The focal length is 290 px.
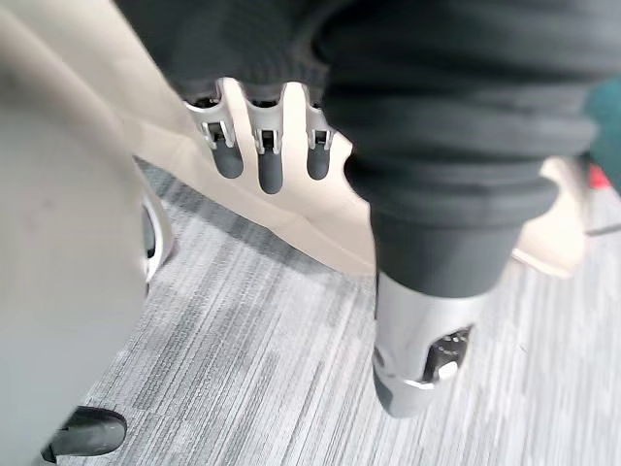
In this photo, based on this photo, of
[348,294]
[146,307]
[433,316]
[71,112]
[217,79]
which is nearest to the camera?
[433,316]

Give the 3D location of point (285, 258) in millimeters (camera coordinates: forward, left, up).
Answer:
(674, 75, -42)

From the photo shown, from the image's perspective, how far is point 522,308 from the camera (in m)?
1.112

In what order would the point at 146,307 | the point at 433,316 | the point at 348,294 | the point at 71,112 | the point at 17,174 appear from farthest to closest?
1. the point at 348,294
2. the point at 146,307
3. the point at 71,112
4. the point at 17,174
5. the point at 433,316

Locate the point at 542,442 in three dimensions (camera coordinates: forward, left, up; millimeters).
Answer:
(1091, -841, -756)

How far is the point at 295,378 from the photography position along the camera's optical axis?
653mm

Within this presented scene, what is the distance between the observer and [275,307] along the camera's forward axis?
0.648 metres

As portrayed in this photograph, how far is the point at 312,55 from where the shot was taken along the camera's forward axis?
72 mm

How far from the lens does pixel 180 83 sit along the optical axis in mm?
95

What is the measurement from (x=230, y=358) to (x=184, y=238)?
25.6 centimetres

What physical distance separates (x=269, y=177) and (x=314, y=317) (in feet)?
1.834

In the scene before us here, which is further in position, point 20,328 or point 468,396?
point 468,396

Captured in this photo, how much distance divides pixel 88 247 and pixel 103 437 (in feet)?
1.668

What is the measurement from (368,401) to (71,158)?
0.776m

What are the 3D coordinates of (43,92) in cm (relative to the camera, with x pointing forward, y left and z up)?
(16.5, 15.5, 8.3)

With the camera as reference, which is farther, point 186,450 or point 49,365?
point 186,450

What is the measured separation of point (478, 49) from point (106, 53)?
0.999 feet

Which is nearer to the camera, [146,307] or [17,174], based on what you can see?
[17,174]

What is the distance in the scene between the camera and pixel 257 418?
60.3cm

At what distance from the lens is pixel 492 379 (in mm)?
975

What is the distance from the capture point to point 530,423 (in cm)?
106.2

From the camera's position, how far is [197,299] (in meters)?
0.574

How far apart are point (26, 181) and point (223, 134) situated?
0.087 metres
